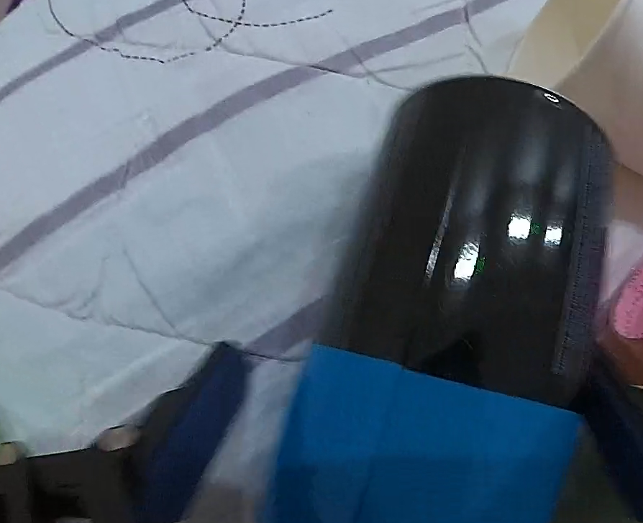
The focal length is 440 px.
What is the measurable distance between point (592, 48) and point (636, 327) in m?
0.089

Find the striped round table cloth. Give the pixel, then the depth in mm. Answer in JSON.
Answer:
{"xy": [127, 155], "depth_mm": 130}

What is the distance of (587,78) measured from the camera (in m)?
0.097

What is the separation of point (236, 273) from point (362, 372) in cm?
6.1

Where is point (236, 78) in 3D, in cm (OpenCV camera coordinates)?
(-3.1, -6.0, 13.9)

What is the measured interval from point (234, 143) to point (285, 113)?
1.9cm

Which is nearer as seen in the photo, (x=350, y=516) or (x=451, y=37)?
(x=350, y=516)

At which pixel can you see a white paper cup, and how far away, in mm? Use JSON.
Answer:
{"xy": [631, 83], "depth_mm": 93}

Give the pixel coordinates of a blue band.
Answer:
(425, 483)

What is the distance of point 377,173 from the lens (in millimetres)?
97

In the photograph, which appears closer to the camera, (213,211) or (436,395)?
(436,395)

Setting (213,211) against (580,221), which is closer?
(580,221)

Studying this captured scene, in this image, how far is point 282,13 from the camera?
0.479 feet

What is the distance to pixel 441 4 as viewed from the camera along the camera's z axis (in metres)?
0.153

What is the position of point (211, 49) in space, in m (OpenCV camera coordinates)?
(-0.042, -0.072, 0.141)

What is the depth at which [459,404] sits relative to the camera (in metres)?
0.069

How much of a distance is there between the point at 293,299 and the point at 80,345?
0.219 feet

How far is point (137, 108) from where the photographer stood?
0.439 feet

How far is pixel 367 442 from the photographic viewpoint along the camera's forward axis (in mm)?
71

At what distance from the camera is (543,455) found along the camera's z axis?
7.0 cm
